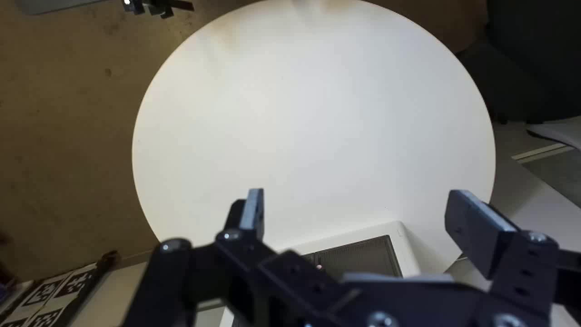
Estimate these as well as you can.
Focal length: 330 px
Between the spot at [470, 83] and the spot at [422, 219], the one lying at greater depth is the spot at [422, 219].
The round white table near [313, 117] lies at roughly 78cm from the camera.
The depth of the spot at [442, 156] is 80cm.
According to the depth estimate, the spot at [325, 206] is 89cm from the camera.
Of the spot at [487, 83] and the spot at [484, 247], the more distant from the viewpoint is the spot at [487, 83].
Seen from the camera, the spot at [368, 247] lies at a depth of 81cm.
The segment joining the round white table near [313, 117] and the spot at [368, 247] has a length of 34cm.
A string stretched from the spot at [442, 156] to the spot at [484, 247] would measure 73cm.
